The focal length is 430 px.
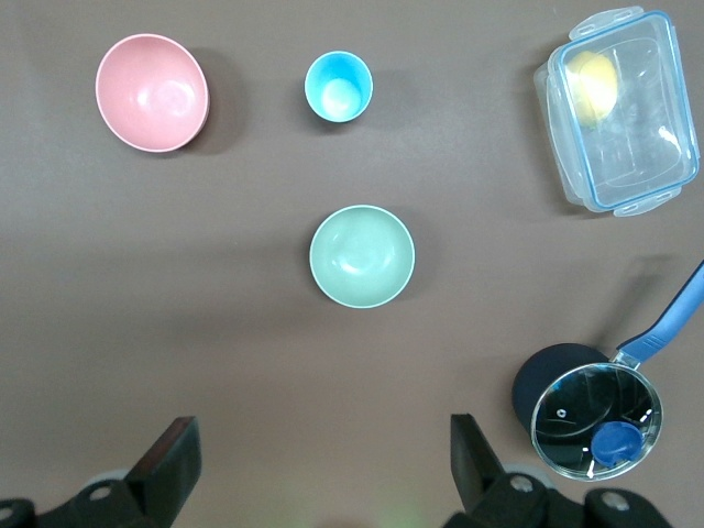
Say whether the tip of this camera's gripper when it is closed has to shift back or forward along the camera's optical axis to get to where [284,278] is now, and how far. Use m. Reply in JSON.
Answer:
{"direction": "forward", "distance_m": 0.443}

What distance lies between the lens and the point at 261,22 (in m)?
0.537

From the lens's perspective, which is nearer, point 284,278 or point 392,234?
point 392,234

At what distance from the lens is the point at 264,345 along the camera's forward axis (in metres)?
0.626

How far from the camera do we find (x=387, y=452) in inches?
25.94

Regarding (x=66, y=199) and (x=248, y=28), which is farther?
(x=66, y=199)

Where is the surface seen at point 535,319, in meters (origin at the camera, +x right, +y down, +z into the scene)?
(0.261, 0.078, 0.614)

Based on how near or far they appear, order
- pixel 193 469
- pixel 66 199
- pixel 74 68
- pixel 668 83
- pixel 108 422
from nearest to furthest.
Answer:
pixel 193 469, pixel 668 83, pixel 74 68, pixel 66 199, pixel 108 422

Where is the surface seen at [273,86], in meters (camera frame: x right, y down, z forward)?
(-0.106, -0.234, 0.552)

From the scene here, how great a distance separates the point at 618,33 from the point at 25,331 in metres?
0.885

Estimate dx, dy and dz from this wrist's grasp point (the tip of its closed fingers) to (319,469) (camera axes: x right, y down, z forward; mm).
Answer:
(-45, 260, 502)

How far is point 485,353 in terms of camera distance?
2.052 ft

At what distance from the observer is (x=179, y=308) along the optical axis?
0.616 metres

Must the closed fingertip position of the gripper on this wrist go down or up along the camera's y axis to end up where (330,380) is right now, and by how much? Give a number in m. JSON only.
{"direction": "down", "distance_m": 0.111}

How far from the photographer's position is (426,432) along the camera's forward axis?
25.66 inches

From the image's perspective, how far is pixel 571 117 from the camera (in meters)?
0.487

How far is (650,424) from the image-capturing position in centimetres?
56.8

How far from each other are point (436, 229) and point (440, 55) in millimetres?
225

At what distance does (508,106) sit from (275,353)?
47.2 centimetres

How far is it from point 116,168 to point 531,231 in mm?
578

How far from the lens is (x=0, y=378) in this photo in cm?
64.2

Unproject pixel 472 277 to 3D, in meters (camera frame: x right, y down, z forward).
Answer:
(0.167, 0.017, 0.603)

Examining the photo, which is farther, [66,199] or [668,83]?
[66,199]

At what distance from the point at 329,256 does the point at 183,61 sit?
11.88 inches

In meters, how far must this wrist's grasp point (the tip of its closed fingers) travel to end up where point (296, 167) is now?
0.459

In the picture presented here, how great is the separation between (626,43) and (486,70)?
15.7 cm

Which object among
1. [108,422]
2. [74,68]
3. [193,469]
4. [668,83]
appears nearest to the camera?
[193,469]
